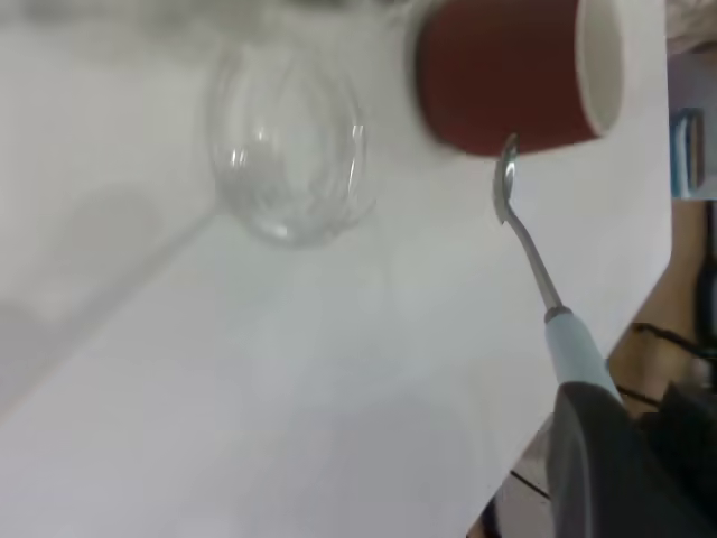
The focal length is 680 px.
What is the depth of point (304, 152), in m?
0.29
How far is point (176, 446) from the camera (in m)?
0.25
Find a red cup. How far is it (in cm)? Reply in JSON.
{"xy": [529, 67], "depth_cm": 32.0}
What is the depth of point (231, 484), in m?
0.27
